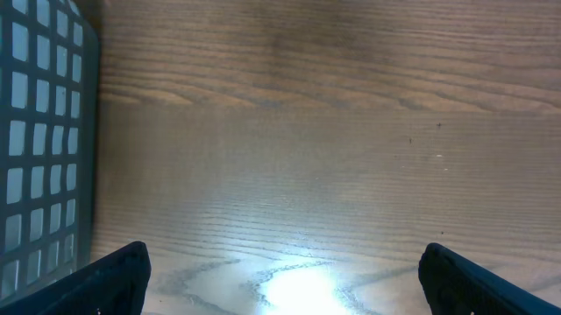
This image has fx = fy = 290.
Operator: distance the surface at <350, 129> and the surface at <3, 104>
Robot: approximately 30.8 cm
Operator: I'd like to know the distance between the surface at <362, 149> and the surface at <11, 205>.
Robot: approximately 32.5 cm
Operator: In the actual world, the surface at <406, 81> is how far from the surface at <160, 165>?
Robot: approximately 30.5 cm
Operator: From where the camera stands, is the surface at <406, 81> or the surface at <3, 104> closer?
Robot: the surface at <3, 104>
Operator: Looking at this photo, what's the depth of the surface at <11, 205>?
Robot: approximately 21.4 cm
